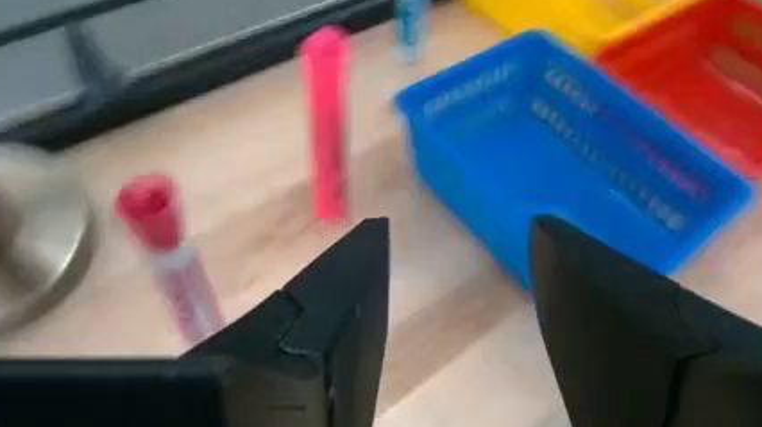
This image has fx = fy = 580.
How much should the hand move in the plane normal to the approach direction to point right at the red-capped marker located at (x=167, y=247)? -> Left 9.1 cm, then down 4.1 cm.
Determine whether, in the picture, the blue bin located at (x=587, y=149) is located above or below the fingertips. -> Above.
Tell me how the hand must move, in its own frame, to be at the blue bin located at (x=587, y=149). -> Right 9.4 cm, then down 6.5 cm, then forward 22.9 cm.
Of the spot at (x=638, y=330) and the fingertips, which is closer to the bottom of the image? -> The spot at (x=638, y=330).
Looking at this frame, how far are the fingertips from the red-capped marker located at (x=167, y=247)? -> 12.2 cm.
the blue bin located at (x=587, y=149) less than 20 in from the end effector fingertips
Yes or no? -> Yes.
